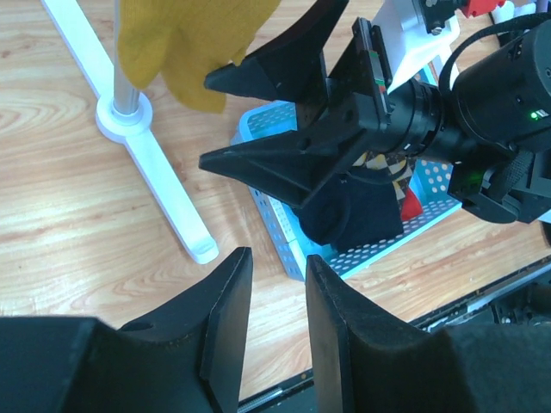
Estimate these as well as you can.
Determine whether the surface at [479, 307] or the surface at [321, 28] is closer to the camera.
the surface at [321, 28]
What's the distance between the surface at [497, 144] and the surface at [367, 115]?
11.4 centimetres
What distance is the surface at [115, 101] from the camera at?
36.1 centimetres
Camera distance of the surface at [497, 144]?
24.9 centimetres
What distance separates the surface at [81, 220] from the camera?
39.3 centimetres
